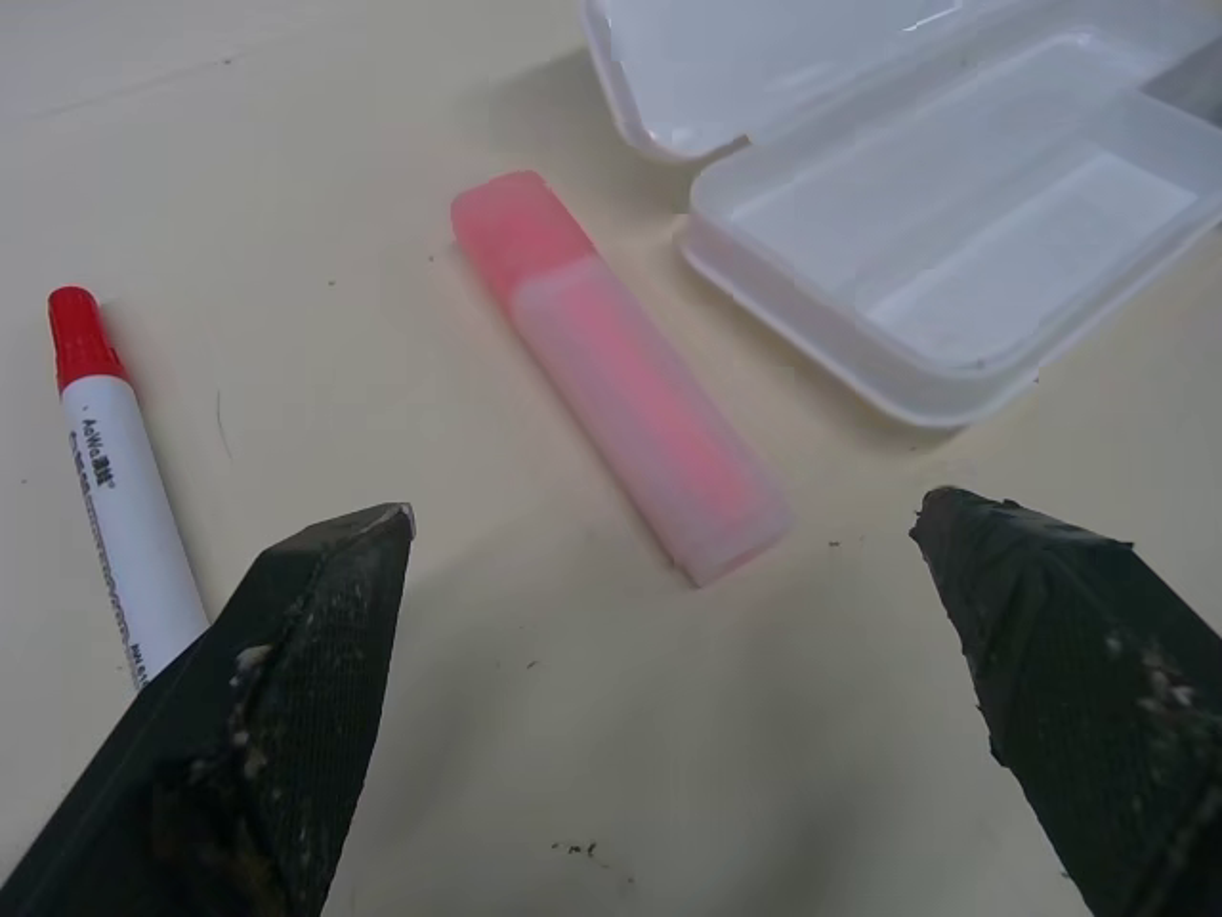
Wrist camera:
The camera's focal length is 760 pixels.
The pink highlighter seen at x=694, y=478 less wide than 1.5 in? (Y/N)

Y

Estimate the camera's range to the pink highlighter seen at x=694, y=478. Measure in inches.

roughly 6.0 in

